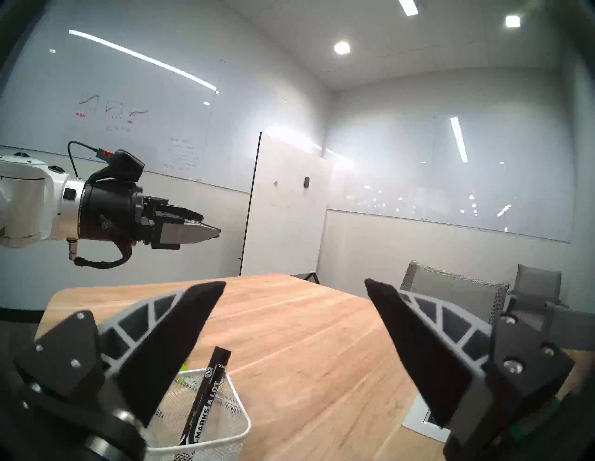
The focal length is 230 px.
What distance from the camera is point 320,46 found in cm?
238.1

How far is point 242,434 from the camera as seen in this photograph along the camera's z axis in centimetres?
15.4

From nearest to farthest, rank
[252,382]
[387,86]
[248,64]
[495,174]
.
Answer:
[252,382], [495,174], [248,64], [387,86]

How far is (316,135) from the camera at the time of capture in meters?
3.159

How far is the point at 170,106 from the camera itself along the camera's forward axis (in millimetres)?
1738

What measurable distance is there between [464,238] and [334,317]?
2085mm

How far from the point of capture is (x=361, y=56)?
240.9 centimetres

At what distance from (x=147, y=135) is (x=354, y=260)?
8.371ft

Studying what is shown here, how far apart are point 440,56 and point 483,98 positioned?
652mm

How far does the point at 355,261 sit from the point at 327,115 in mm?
2141

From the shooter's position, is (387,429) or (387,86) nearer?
(387,429)

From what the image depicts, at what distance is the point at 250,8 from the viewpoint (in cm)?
190.5

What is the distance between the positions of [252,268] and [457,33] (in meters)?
3.101

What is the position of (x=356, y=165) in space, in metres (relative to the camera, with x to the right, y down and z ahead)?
(0.831, -0.790, 2.942)

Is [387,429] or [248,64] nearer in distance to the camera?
[387,429]

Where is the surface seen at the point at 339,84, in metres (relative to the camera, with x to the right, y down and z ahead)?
(0.653, -2.002, 3.060)

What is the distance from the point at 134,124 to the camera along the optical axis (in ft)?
5.148

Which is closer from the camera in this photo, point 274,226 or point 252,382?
point 252,382

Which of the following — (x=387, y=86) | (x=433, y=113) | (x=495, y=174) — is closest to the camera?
(x=495, y=174)

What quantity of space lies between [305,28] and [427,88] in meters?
1.549

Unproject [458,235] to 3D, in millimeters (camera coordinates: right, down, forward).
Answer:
(1654, 108, 2100)

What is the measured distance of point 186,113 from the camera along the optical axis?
1.843 metres

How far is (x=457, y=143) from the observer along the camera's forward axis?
2155 millimetres
